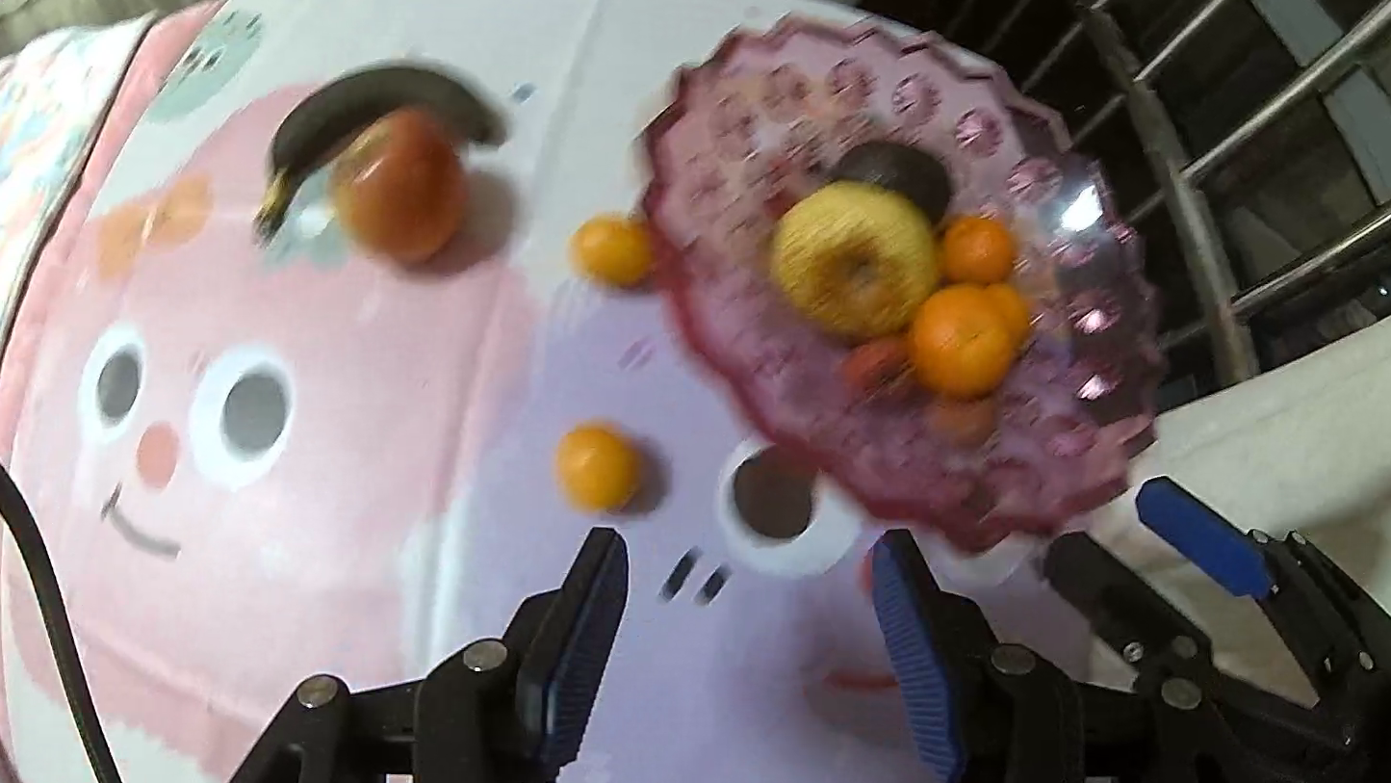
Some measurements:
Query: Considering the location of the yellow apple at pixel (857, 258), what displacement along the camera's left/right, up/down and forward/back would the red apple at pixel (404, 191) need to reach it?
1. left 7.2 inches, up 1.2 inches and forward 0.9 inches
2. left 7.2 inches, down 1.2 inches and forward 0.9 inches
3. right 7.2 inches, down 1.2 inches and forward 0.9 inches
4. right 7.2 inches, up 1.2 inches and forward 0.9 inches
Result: 3
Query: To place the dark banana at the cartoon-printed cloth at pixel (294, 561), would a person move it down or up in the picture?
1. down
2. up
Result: 1
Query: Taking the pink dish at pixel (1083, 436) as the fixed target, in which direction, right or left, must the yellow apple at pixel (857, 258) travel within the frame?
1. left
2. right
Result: 2
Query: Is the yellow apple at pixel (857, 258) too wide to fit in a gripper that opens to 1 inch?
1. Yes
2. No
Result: 1
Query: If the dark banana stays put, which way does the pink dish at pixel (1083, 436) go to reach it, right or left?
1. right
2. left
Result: 2
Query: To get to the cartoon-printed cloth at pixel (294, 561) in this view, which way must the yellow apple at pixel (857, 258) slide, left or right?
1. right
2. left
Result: 2
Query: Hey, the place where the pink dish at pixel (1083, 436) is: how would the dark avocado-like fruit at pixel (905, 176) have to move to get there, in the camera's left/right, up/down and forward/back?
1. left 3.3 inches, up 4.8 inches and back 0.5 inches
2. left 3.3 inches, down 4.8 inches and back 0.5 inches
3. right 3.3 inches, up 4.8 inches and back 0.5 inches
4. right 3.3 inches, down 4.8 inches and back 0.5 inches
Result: 4
